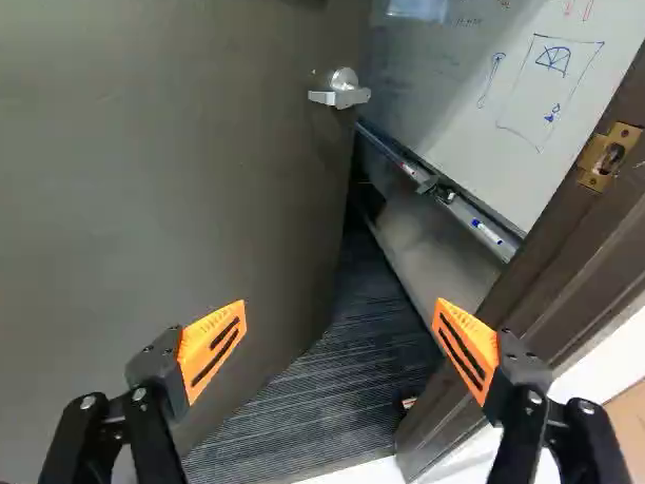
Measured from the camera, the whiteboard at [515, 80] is 659mm away.
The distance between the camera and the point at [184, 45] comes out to 349mm.
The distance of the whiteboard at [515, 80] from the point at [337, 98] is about 538mm.
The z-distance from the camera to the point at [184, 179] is 429mm.
